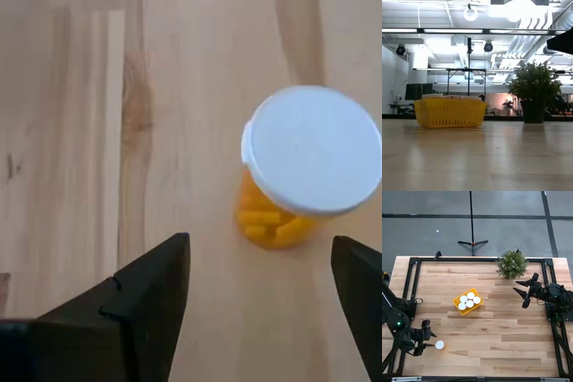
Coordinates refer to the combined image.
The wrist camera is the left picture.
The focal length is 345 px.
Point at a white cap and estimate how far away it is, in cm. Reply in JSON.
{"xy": [314, 149], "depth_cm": 11.8}
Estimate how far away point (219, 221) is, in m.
0.172
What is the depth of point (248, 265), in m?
0.165
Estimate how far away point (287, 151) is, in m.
0.117
